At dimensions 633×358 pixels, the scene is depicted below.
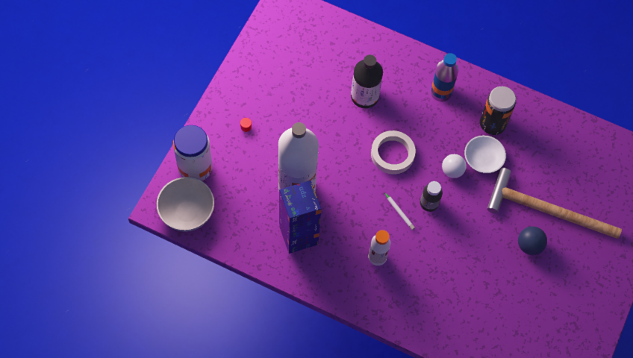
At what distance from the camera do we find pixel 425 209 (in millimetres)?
2542

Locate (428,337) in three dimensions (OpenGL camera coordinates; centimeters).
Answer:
(25.2, -35.5, -242.3)

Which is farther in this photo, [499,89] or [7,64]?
[7,64]

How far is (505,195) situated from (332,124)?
450mm

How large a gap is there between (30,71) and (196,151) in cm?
152.2

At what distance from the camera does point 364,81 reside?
8.347ft

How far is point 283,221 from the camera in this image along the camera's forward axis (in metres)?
2.42

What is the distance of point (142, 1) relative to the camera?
12.680ft

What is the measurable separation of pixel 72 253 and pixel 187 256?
370 millimetres

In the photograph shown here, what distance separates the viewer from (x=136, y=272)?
3.45 m

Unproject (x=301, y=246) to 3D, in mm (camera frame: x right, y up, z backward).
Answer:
(-33, -155, -2479)

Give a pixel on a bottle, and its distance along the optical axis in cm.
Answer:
[379,247], 239.8 cm

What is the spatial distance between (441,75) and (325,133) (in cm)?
31.3

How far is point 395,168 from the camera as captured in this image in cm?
256.6

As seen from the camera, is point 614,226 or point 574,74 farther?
point 574,74

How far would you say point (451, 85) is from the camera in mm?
2605

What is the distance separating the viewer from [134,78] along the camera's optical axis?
12.252ft

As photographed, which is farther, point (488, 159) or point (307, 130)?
point (488, 159)

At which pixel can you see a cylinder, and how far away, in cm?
(245, 124), 260.2 cm
